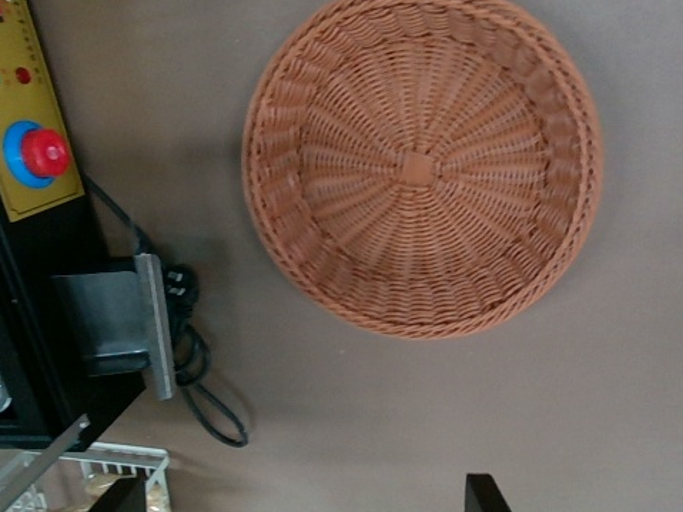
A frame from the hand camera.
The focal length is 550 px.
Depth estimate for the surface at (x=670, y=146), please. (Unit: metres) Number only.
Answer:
0.447
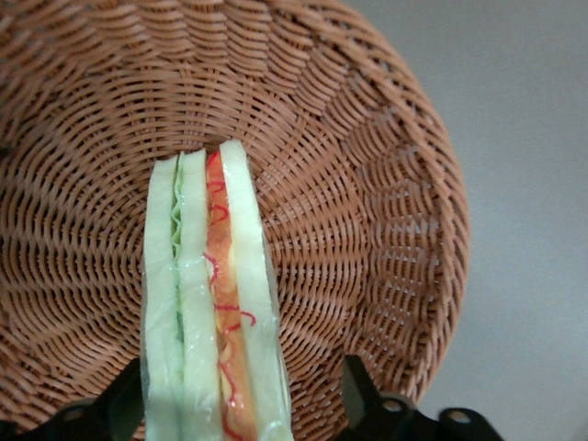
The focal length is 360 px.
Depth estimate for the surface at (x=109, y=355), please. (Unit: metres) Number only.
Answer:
0.215
